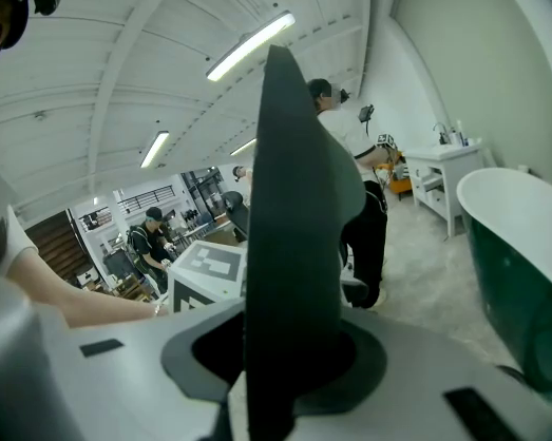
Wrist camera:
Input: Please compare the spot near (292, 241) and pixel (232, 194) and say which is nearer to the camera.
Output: The spot near (292, 241) is closer to the camera.
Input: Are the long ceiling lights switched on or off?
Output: The ceiling lights are switched on.
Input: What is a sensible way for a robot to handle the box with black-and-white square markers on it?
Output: Grip it gently, keeping markers uncovered
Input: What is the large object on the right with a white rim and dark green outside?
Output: Bathtub
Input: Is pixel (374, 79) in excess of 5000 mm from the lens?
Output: No.
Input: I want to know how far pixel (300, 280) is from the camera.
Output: About 78 mm.
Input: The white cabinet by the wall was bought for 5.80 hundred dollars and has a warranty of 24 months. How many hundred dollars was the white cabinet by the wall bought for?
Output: It was bought for 5.80 hundred dollars.
